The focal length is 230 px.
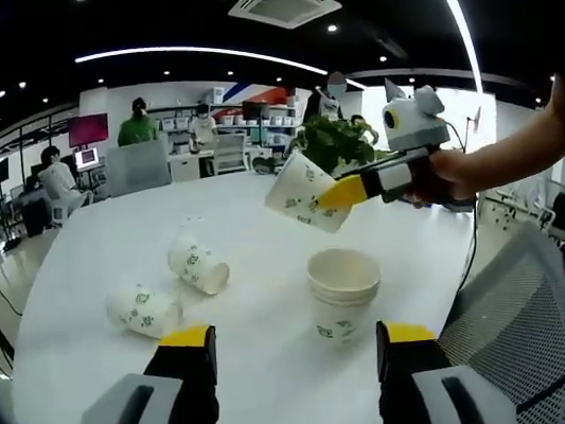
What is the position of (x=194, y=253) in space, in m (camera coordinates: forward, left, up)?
(0.303, 0.128, -0.059)

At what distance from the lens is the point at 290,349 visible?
21.9 cm

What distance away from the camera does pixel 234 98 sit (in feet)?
17.76

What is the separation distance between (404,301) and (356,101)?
6.41m

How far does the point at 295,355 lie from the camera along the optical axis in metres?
0.21

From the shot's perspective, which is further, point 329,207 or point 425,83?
point 425,83

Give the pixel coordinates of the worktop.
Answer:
(88,264)

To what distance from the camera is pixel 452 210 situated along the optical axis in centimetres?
63.6

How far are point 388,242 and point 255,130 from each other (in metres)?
4.17

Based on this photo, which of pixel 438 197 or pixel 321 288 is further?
pixel 438 197

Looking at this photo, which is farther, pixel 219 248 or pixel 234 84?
pixel 234 84

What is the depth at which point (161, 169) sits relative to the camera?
1.38 meters

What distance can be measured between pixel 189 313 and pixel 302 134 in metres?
0.78

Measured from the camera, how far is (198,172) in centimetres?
278.0

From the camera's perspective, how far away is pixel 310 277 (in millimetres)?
190

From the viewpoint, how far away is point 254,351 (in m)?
0.22

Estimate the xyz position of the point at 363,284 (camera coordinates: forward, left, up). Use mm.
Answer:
(212, -83, -75)

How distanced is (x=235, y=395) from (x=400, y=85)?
20.919 ft
